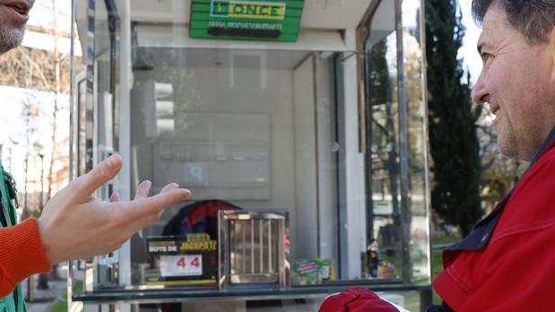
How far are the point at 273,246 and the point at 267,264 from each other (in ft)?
0.39

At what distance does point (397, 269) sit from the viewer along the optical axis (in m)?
3.80

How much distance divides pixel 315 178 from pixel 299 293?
4.96 feet

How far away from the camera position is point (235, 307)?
14.5ft

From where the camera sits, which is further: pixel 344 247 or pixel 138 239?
pixel 344 247

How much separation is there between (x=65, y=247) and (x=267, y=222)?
106 inches

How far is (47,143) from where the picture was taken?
13.5 m

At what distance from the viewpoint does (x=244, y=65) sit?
184 inches

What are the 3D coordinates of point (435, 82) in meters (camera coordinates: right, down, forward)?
(3.89, -1.82, 16.45)

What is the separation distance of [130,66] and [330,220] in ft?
5.67

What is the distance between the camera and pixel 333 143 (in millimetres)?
4761

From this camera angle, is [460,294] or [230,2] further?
[230,2]

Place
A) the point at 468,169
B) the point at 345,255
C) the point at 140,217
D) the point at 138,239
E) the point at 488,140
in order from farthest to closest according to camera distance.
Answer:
1. the point at 488,140
2. the point at 468,169
3. the point at 345,255
4. the point at 138,239
5. the point at 140,217

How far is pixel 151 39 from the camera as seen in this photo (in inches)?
175

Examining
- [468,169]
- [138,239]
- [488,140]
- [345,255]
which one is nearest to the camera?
[138,239]

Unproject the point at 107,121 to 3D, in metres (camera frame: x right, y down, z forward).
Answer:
(-1.01, -0.20, 3.87)

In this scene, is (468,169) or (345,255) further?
(468,169)

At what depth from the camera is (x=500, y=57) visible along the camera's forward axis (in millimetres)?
1370

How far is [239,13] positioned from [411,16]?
1.20 meters

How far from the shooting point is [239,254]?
11.4 feet

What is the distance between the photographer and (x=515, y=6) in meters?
1.34

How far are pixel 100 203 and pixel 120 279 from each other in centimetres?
242

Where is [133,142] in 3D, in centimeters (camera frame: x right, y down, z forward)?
(-97, -9, 438)
